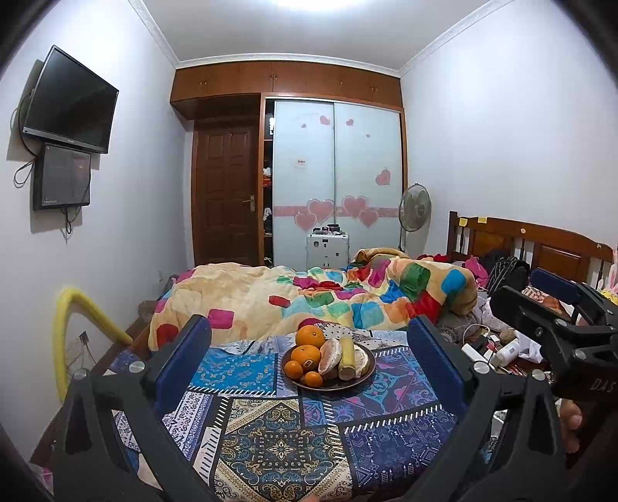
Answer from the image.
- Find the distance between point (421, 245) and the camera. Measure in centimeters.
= 218.0
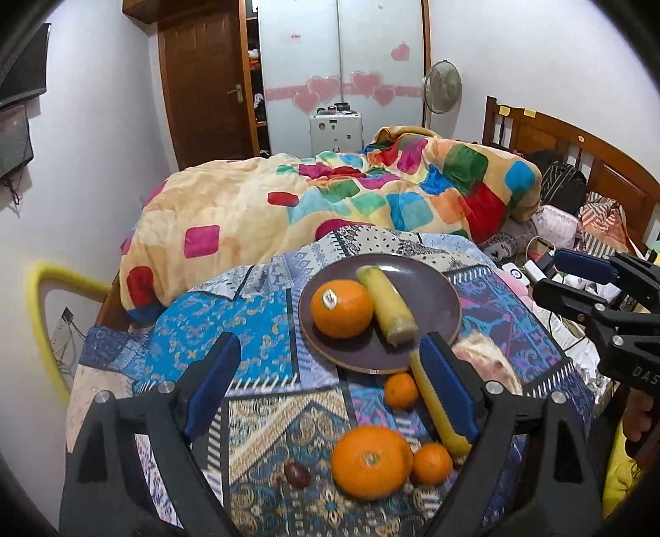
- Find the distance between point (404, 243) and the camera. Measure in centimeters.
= 45.6
